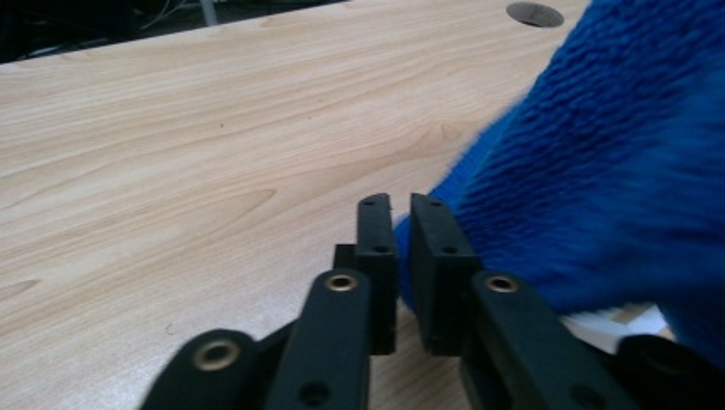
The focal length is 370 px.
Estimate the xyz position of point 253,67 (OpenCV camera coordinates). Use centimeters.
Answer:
(-7.3, -9.2, 24.8)

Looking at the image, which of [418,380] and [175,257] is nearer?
[418,380]

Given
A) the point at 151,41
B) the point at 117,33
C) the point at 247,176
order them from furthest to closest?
1. the point at 117,33
2. the point at 151,41
3. the point at 247,176

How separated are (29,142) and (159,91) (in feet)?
0.231

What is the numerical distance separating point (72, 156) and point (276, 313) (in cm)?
14.1

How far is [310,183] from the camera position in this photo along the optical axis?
7.27 inches

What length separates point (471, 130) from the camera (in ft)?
0.716

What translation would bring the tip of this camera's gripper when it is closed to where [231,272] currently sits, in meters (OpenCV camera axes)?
(-0.064, 0.026, 0.041)

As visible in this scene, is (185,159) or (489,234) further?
(185,159)

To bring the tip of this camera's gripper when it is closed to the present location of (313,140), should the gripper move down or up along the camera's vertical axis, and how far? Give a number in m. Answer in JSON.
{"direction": "up", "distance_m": 0.038}

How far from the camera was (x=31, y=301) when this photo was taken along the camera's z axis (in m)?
0.140

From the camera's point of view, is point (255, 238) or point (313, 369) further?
point (255, 238)

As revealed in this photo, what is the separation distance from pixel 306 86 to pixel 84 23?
144.0 centimetres

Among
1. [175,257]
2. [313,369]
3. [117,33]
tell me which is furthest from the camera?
[117,33]

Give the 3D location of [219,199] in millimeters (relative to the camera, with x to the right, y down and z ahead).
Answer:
(-68, -3, 176)

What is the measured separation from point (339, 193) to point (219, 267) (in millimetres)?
64

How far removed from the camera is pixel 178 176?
0.183 m

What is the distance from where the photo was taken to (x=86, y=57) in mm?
245

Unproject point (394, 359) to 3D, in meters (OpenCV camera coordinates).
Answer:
(0.011, 0.056, 0.134)

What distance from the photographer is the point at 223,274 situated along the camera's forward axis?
0.498 feet

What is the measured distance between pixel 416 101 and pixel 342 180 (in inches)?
3.22

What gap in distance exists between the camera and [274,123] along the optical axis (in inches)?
8.35

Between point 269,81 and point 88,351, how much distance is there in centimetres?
17.4

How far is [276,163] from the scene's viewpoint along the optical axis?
0.632 ft

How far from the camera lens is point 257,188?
0.181 m

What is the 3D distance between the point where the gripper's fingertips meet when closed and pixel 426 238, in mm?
29

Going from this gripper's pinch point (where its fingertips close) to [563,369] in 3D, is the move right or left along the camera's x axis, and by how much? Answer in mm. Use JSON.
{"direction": "right", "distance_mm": 19}
